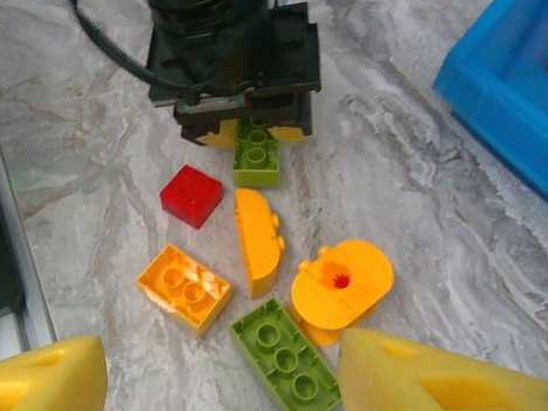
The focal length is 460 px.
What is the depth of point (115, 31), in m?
0.446
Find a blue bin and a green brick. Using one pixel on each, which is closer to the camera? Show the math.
Blue bin: pixel (500, 88), depth ~ 30.8 cm
Green brick: pixel (289, 364), depth ~ 24.6 cm
Depths: 24.6 < 30.8
Closer to the camera: green brick
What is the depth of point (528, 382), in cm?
6.7
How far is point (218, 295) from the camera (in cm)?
26.9
